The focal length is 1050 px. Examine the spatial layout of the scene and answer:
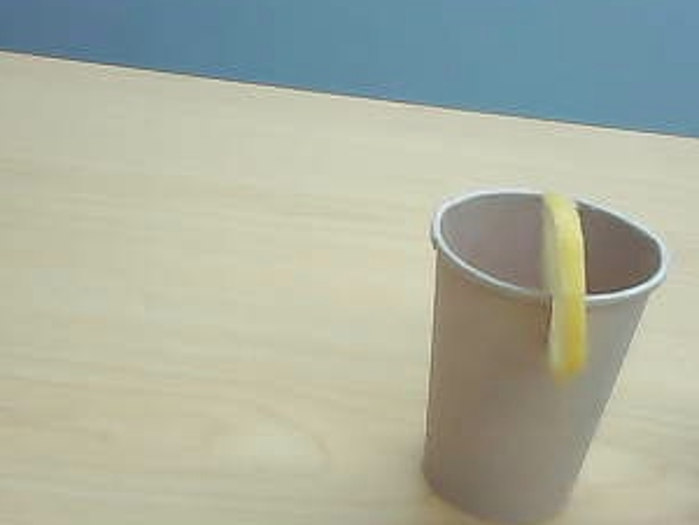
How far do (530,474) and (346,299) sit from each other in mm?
156

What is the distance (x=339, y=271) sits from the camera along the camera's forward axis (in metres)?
0.488

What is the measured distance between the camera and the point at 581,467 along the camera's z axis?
375 millimetres

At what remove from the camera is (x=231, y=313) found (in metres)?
0.446

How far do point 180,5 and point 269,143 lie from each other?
13.9 centimetres

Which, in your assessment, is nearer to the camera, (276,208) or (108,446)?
(108,446)

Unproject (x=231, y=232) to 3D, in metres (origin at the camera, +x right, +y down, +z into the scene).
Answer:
(-0.057, -0.015, 0.513)

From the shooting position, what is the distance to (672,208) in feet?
1.959

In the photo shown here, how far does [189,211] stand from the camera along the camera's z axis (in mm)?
527

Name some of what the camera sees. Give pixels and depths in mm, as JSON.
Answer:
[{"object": "paper cup", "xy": [520, 360], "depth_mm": 303}]

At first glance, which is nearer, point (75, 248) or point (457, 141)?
point (75, 248)

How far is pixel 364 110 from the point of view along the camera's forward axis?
2.252ft

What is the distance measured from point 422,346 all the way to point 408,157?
0.209 metres

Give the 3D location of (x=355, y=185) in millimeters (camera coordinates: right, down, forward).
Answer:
(3, -42, 579)

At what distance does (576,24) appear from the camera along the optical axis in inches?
26.97

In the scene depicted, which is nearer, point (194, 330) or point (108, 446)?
point (108, 446)

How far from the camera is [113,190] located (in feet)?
1.771

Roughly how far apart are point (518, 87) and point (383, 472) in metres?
0.406
